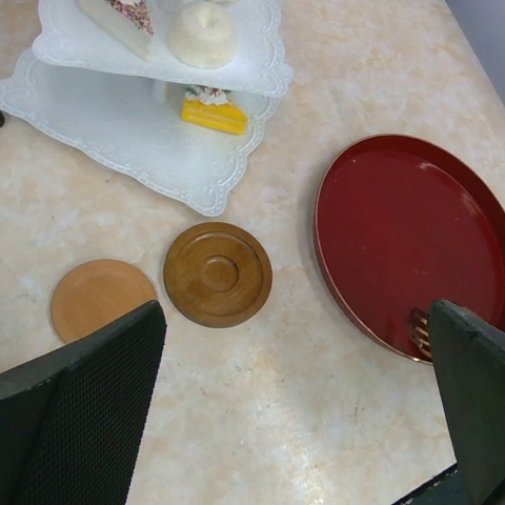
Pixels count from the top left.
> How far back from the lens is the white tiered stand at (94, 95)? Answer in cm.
47.7
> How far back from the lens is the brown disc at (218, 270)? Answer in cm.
46.1
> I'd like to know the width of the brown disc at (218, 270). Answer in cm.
10.8
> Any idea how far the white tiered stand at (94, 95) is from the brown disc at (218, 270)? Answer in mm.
229
